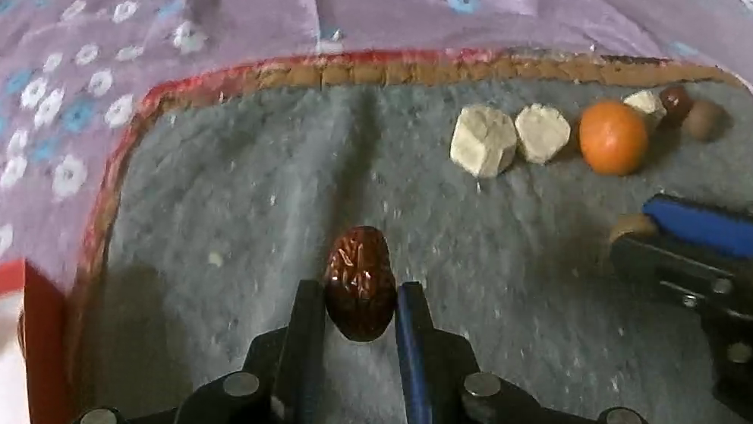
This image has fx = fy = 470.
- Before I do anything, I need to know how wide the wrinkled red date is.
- around 1.8 centimeters
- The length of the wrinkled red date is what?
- around 3.1 centimeters
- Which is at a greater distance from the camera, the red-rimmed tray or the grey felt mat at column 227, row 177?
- the grey felt mat
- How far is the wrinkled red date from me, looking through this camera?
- around 11.8 centimeters
